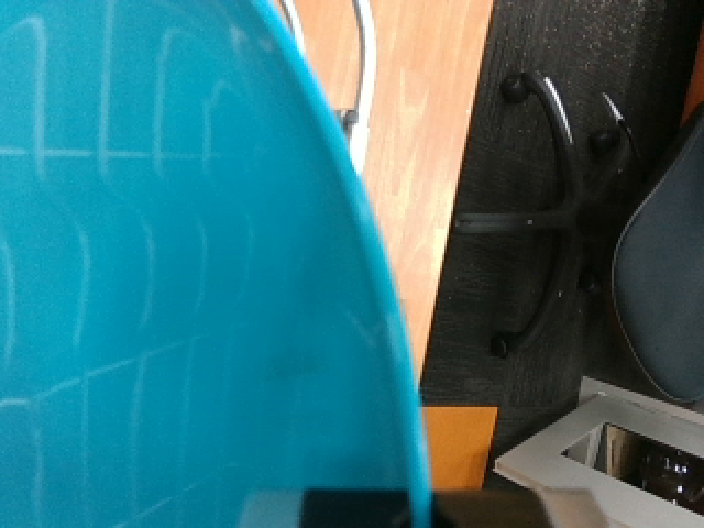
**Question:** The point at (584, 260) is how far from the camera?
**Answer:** Roughly 1682 mm.

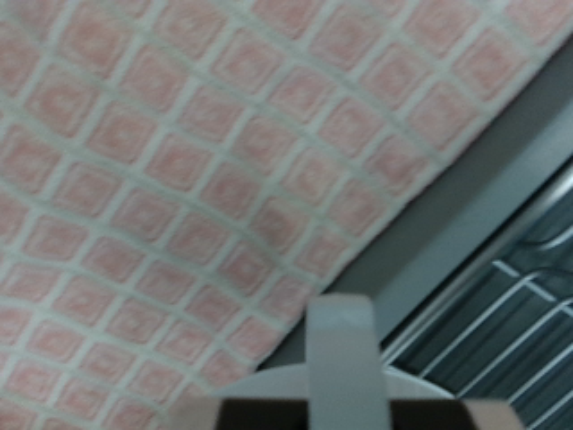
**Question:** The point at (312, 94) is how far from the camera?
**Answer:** Roughly 190 mm.

